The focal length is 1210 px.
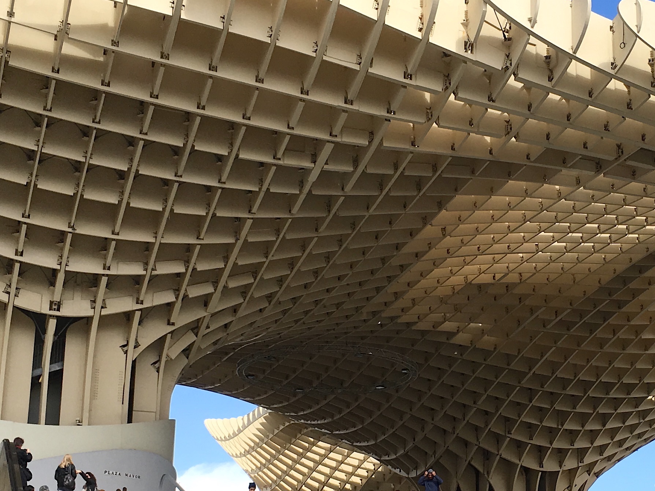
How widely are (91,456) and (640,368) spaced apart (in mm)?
24094

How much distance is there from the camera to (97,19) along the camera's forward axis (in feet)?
84.0

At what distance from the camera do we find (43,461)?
32103 millimetres

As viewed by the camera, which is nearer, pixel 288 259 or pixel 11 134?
pixel 11 134

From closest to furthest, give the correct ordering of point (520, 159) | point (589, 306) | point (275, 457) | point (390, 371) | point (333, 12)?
point (333, 12) → point (520, 159) → point (589, 306) → point (390, 371) → point (275, 457)

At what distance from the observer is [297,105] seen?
27477mm

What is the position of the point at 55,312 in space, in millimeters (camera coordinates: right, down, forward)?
(-7070, 1805, 32549)

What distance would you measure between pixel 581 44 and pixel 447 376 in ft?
85.7

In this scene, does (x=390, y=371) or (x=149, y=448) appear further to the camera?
(x=390, y=371)

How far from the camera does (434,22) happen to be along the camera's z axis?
2461 centimetres

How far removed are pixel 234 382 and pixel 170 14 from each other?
31.9 m

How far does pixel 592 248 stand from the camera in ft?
124

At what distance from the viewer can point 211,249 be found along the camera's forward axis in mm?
33019

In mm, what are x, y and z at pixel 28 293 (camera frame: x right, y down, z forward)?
(-7704, 1299, 32377)

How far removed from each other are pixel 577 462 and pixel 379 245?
2335 cm

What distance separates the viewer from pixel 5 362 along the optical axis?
3237 centimetres

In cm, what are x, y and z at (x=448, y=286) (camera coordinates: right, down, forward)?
(406, 138, 4028)

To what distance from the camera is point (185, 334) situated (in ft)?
116

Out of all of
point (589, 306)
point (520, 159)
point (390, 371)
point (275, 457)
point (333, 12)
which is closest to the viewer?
point (333, 12)

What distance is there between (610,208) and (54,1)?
16.1 metres

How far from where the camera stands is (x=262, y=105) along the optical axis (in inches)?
1105

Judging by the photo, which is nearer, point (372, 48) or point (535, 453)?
point (372, 48)

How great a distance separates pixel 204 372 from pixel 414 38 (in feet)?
96.1
